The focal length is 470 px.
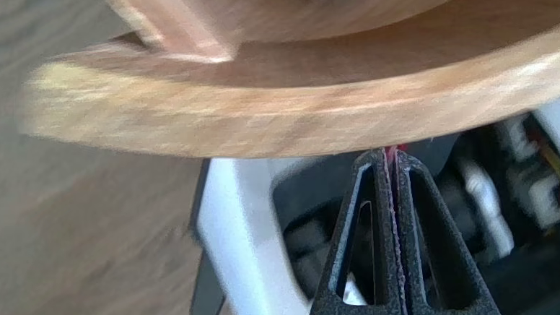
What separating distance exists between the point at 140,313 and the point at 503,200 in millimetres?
629

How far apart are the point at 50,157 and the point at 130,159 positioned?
111 mm

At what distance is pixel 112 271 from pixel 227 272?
0.364 meters

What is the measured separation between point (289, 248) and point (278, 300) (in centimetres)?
6.1

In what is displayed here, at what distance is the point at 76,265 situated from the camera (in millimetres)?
810

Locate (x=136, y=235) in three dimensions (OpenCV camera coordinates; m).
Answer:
(-0.227, 0.126, 0.795)

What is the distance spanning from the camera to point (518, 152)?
0.563 m

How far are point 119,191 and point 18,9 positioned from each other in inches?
10.97

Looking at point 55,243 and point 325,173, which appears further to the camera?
point 55,243

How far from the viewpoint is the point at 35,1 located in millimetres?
682

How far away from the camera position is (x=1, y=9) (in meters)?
0.685

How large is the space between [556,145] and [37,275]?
31.31 inches

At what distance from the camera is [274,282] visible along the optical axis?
521mm

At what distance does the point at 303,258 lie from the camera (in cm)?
55.5

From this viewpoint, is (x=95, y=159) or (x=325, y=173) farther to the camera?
(x=95, y=159)

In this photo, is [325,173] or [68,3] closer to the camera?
[325,173]

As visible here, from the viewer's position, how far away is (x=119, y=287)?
2.712 ft

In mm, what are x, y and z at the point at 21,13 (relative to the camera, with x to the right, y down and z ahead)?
(-336, -189, 686)

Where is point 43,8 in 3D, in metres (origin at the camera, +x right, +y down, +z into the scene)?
(-0.308, -0.196, 0.685)

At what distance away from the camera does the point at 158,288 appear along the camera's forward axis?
829 mm

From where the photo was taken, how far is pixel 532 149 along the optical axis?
56.1cm
